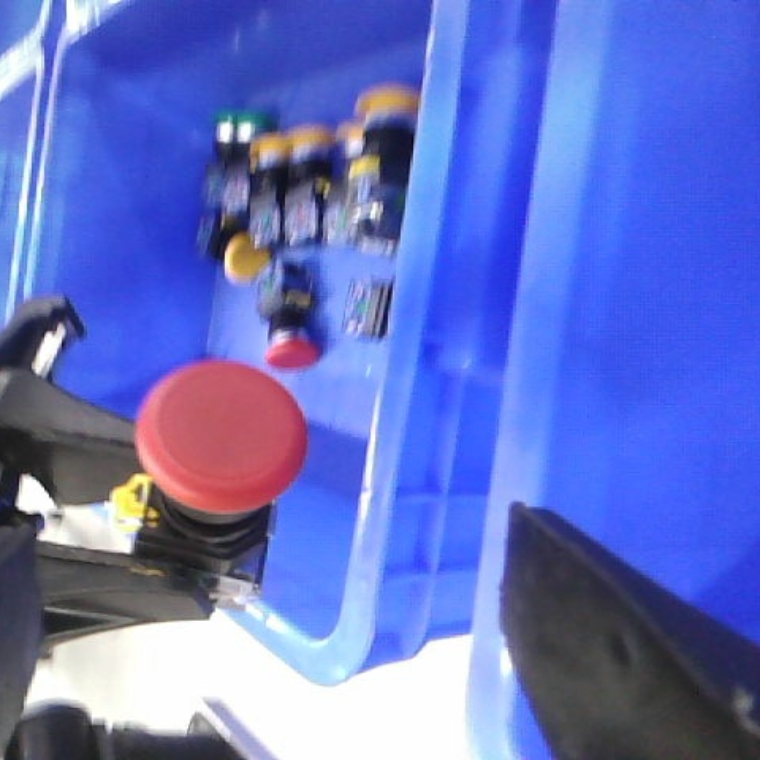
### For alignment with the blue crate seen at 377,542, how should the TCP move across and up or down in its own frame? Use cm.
right: 3.6 cm; down: 6.6 cm

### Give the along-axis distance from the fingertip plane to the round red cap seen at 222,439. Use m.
0.050 m

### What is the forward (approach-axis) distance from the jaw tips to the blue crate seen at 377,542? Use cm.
10.7 cm

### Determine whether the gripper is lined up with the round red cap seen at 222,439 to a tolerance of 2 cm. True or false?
true

